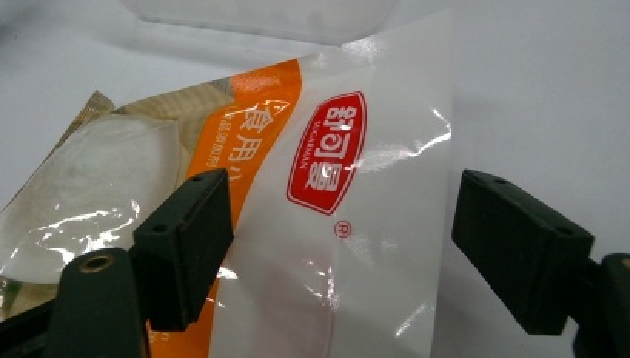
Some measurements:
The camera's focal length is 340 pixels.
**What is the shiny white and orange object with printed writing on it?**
A plastic food packet

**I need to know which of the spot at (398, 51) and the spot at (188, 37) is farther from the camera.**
spot at (188, 37)

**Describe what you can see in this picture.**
A glossy packet with white and orange areas, a red emblem and Chinese writing lies on a pale surface. Black gripper fingers reach in from the left and right, and part of a translucent whitish object shows at the top edge.

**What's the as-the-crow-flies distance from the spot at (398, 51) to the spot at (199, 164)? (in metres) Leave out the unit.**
0.088

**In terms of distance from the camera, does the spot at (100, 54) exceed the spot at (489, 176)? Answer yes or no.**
Yes

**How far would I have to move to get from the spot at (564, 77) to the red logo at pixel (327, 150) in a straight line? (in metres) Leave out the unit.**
0.120

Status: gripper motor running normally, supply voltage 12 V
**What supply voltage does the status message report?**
12 V

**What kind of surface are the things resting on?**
A plain, whitish surface

